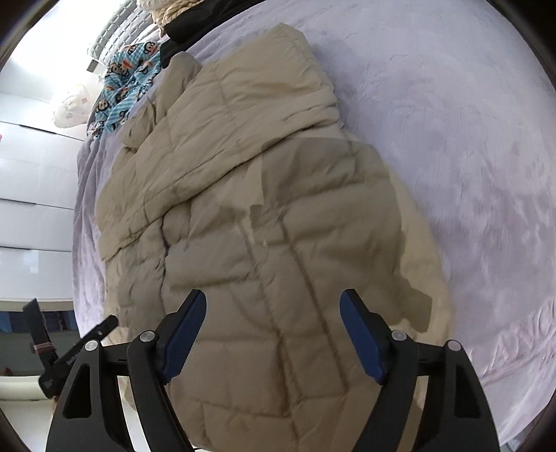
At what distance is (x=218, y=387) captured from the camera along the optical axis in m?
0.162

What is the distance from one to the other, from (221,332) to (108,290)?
0.352 metres

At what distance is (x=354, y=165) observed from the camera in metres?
0.139

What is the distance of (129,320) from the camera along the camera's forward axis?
271 mm

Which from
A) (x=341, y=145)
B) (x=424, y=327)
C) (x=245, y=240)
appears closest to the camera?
(x=424, y=327)

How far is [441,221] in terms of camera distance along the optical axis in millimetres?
118

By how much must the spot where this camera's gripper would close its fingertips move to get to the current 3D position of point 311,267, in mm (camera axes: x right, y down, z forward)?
(27, -17, 14)

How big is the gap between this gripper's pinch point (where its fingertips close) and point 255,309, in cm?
3.7

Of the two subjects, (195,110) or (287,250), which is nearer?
(287,250)

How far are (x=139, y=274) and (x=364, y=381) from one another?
0.306 m

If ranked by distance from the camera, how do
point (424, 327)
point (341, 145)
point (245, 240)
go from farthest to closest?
1. point (245, 240)
2. point (341, 145)
3. point (424, 327)

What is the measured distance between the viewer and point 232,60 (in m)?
0.184

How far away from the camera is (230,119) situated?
185mm

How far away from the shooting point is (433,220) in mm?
121

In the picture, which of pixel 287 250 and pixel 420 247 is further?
pixel 287 250

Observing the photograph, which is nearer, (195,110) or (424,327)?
(424,327)

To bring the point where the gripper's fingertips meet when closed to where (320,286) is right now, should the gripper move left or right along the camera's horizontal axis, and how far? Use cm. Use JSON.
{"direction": "right", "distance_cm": 3.2}

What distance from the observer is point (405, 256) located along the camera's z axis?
0.386 feet

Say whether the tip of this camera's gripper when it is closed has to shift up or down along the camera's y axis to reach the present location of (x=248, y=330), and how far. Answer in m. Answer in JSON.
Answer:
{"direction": "down", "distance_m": 0.036}

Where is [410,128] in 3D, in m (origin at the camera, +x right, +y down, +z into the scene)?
(0.114, -0.091, 0.130)

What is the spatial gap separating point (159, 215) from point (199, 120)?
0.132 m

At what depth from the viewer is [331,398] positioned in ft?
0.390

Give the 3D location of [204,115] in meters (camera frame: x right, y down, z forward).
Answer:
(-0.074, -0.137, 0.203)

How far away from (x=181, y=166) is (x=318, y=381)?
0.248 m

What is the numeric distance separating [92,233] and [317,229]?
713mm

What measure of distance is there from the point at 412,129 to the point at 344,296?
145 mm

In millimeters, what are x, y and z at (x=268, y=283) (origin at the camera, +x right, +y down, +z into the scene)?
(-2, 33, 158)
